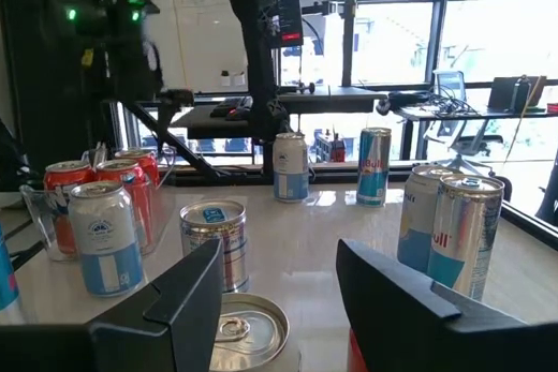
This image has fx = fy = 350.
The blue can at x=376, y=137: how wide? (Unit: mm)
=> 49 mm
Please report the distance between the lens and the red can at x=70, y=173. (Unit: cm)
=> 44.0 cm
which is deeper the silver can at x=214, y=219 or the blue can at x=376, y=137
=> The blue can
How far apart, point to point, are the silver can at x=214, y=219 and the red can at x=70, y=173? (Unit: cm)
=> 27.1 cm
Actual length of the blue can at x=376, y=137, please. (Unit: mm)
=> 139 mm
